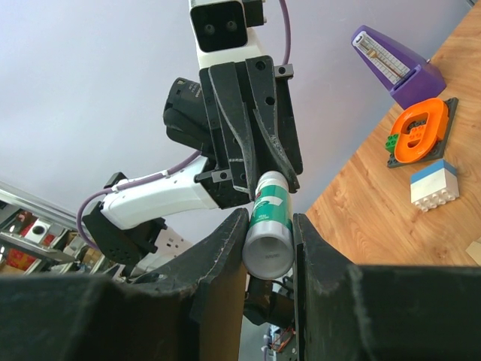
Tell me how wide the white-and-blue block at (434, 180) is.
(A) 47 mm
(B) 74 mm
B
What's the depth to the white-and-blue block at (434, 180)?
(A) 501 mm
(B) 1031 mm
A
